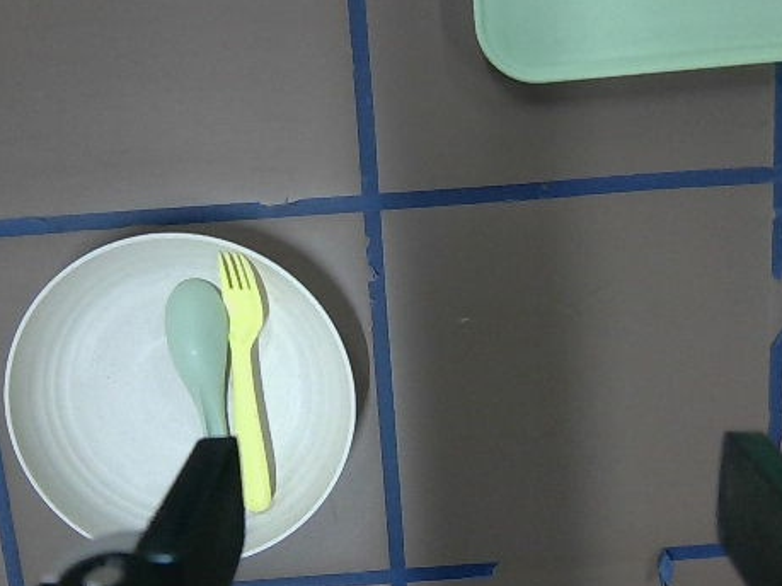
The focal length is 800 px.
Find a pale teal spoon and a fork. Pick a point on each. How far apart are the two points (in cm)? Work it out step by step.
Pale teal spoon: at (196, 321), depth ≈ 45.5 cm
Fork: at (242, 295), depth ≈ 45.5 cm
Offset across the image ≈ 3.0 cm
Depth offset = 45.5 − 45.5 = 0.0 cm
Total distance = √(offset across the image² + depth offset²) = √(3.0² + 0.0²) = 3.0 cm
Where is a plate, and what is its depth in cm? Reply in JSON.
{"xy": [103, 414], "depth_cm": 47.7}
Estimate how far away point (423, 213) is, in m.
0.46
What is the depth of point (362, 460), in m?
0.49
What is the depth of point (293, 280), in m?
0.45
